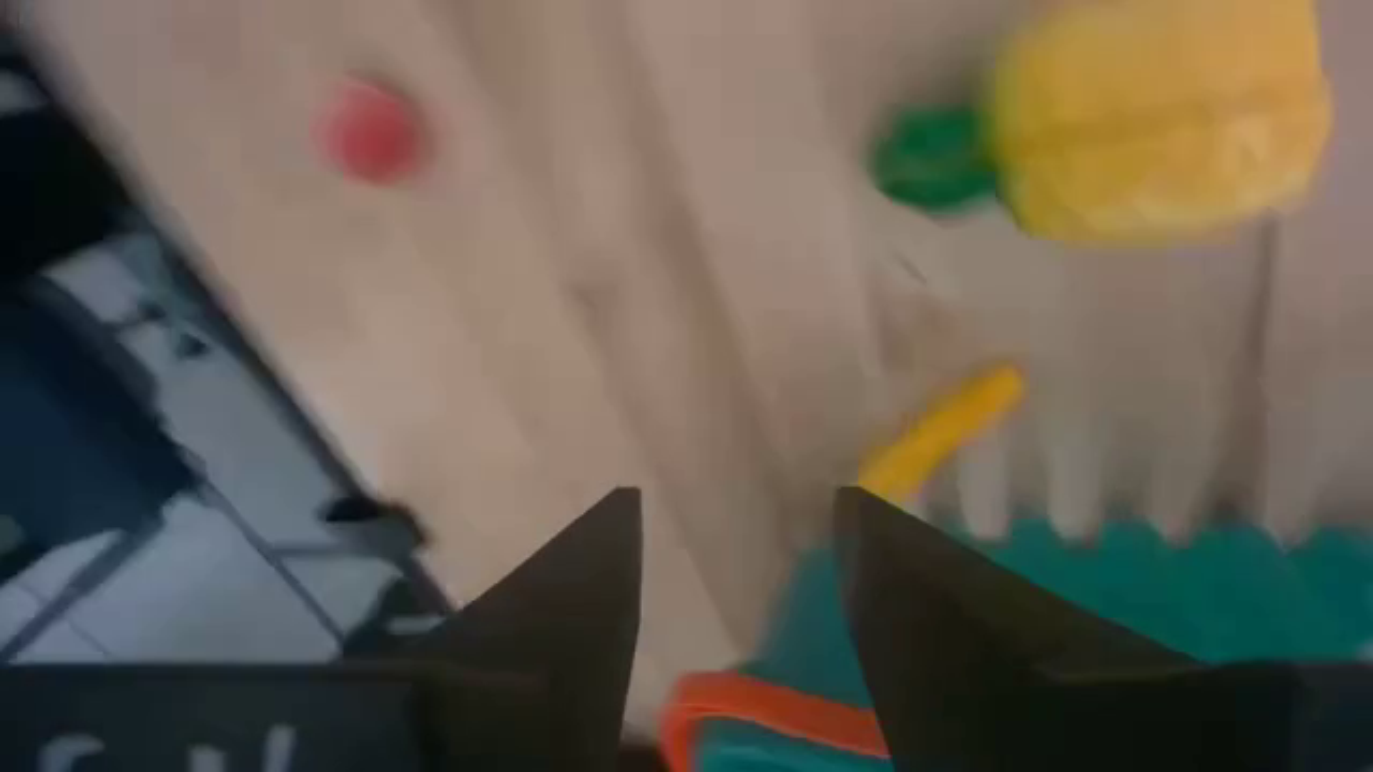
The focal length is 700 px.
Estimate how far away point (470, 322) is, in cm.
24.4
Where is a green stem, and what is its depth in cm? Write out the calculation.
Position in the image: (934, 159)
Opposite edges: (930, 111), (936, 211)
Size in pixels = √((936 - 930)² + (211 - 111)²) = 100 px
Real size ≈ 2.0 cm
Distance from the camera = focal length × real size / size in pixels = 700 × 2.0 / 100 = 14.0 cm
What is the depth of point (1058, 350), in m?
0.190
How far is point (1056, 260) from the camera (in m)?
0.175
